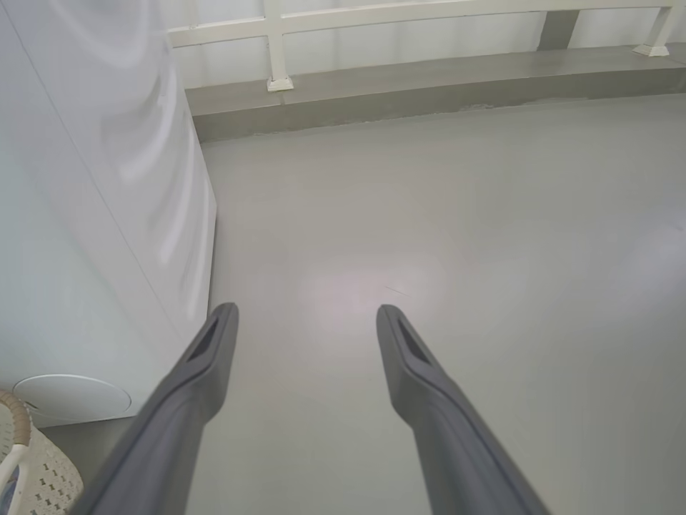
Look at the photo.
Range to the point at (339, 435)? Round it.
Answer:
38 centimeters
How far does the point at (140, 209) lie from the point of view of this shot? Round it.
Answer:
30 centimeters
what is distance of the point at (336, 160) to the camera
Round it.
Answer:
85 centimeters
Estimate how far the point at (409, 147) lies from the point at (336, 160) in the physical scene. Round it.
Answer:
18 centimeters
